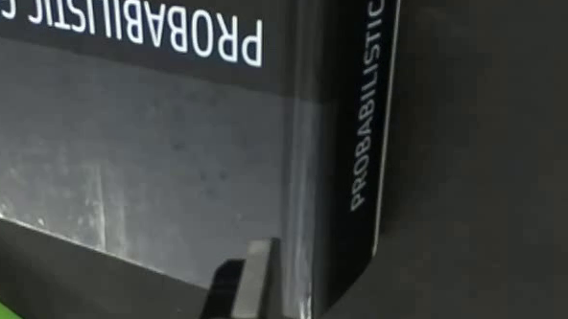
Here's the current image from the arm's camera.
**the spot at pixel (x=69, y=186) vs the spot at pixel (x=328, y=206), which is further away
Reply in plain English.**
When the spot at pixel (x=69, y=186) and the spot at pixel (x=328, y=206) are compared by camera distance, the farther is the spot at pixel (x=69, y=186).

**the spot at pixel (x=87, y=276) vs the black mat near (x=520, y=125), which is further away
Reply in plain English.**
When the spot at pixel (x=87, y=276) and the black mat near (x=520, y=125) are compared by camera distance, the farther is the spot at pixel (x=87, y=276).

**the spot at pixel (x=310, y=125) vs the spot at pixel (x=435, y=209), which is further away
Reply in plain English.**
When the spot at pixel (x=310, y=125) and the spot at pixel (x=435, y=209) are compared by camera distance, the farther is the spot at pixel (x=435, y=209).

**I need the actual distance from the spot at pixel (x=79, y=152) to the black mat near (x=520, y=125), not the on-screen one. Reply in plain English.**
Measured point to point, the spot at pixel (x=79, y=152) and the black mat near (x=520, y=125) are 13.0 cm apart.

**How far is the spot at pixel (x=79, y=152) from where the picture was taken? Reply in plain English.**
Looking through the camera, the spot at pixel (x=79, y=152) is about 20.1 cm away.

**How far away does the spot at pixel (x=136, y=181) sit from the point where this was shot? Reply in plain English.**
Seen from the camera, the spot at pixel (x=136, y=181) lies at a depth of 19.3 cm.

